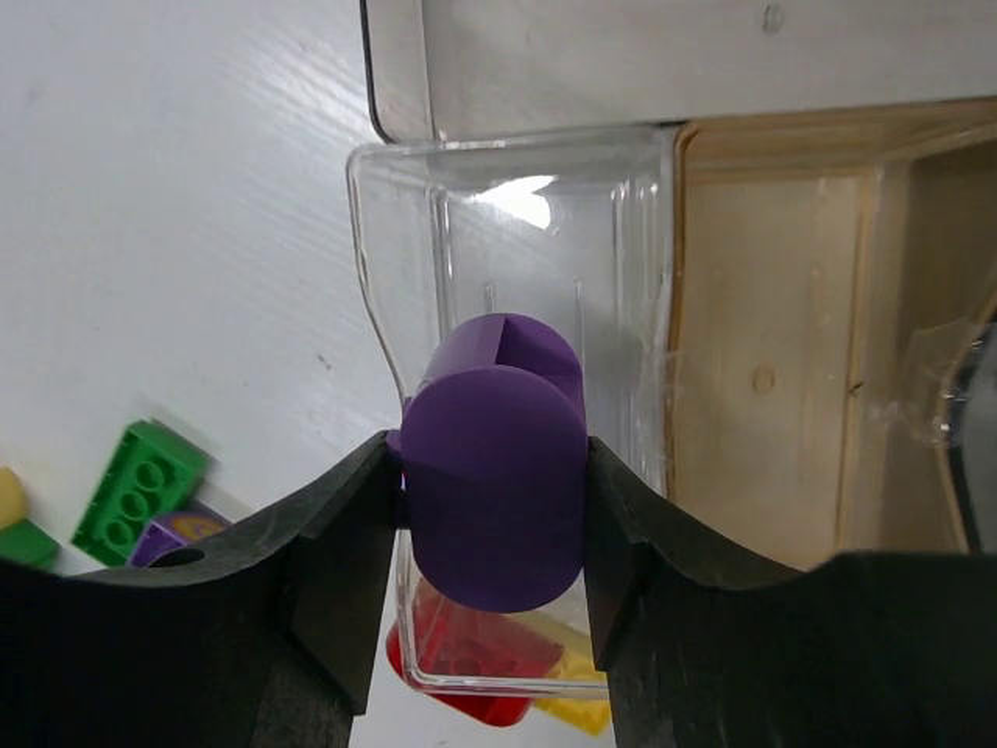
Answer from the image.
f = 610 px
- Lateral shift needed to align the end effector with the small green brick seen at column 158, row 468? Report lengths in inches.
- 5.3 in left.
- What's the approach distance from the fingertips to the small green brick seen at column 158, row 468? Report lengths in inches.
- 1.7 in.
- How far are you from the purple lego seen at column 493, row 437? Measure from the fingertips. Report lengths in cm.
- 2.5 cm.
